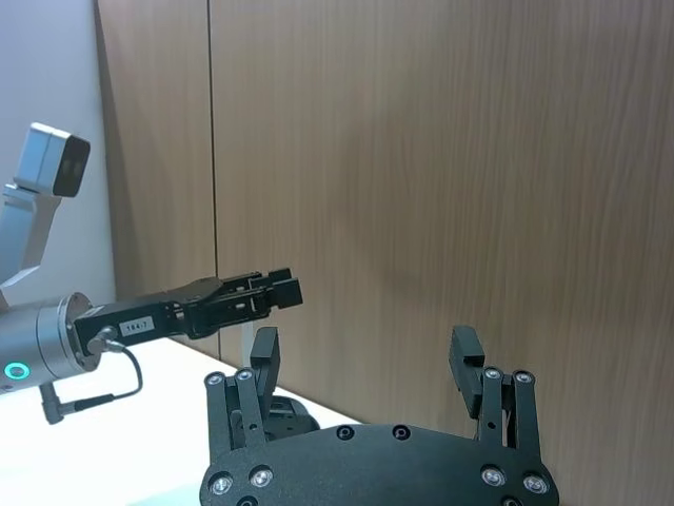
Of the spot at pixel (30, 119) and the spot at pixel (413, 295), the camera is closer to the spot at pixel (413, 295).
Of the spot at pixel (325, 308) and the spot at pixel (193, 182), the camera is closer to the spot at pixel (325, 308).
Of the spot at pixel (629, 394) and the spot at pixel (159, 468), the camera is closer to the spot at pixel (629, 394).
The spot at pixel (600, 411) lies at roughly 14.3 inches from the camera.
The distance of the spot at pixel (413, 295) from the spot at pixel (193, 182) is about 16.4 inches.
